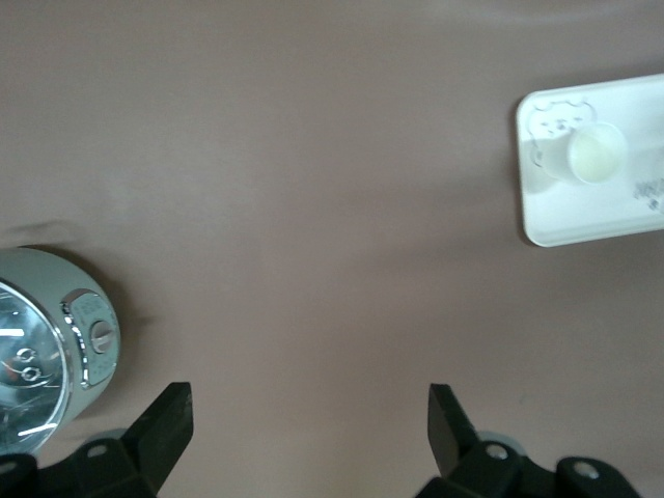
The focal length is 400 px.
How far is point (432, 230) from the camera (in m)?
0.59
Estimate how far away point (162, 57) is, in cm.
53.1
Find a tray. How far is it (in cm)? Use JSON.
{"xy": [563, 212], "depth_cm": 59.5}
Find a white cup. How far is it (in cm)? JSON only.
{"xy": [588, 155], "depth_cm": 51.6}
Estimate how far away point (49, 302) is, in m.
0.45
